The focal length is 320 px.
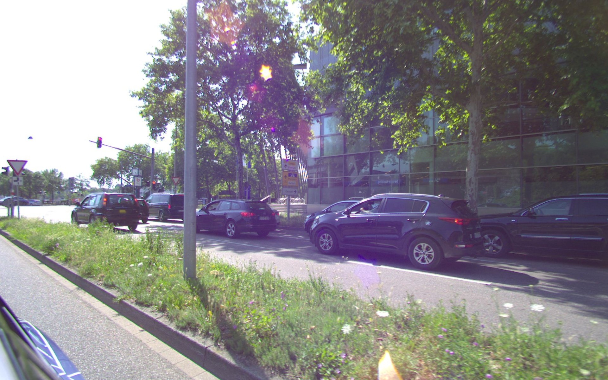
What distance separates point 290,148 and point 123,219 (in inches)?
516

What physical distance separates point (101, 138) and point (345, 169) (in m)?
22.8

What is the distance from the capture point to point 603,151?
2078 cm

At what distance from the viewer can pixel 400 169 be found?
24.7 meters

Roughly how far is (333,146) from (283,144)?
11674 millimetres

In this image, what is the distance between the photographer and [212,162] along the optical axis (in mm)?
51464

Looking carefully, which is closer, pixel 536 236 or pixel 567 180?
pixel 536 236

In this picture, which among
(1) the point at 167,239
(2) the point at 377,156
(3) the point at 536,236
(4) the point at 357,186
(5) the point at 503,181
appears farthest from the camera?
(4) the point at 357,186

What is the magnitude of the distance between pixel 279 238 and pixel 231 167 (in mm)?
47136

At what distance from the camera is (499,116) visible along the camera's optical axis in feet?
55.2

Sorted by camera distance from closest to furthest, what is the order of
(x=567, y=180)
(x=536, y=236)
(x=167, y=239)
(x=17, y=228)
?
(x=536, y=236) < (x=167, y=239) < (x=17, y=228) < (x=567, y=180)

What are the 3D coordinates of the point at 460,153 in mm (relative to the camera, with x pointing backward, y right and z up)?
(-26797, 13671, 2957)

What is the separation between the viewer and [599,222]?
738 centimetres

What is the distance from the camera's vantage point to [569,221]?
773cm

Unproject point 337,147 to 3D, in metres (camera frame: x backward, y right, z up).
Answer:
(-34.32, 4.15, 4.39)

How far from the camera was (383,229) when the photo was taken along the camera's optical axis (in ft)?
24.6

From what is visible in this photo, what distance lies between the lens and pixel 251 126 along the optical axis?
21.8 metres

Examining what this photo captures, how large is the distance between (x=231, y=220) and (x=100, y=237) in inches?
175

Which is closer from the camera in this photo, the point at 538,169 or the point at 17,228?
the point at 17,228

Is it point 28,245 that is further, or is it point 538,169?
point 538,169

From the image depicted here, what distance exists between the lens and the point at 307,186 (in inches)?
1221

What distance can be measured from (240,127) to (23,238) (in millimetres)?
14191

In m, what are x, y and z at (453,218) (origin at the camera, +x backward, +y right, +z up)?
(-6.56, 3.20, -0.59)
